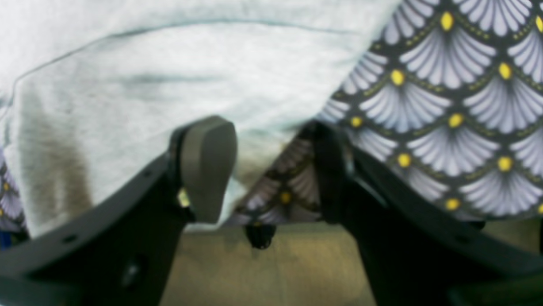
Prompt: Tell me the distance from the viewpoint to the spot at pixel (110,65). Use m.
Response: about 0.12 m

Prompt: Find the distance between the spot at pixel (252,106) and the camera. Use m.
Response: about 0.11 m

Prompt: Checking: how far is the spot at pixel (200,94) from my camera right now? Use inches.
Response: about 4 in

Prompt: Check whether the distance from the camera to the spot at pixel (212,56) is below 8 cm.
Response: no

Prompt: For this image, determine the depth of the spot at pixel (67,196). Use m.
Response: about 0.15 m

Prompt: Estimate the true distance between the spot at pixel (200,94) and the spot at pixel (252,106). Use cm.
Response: about 3 cm

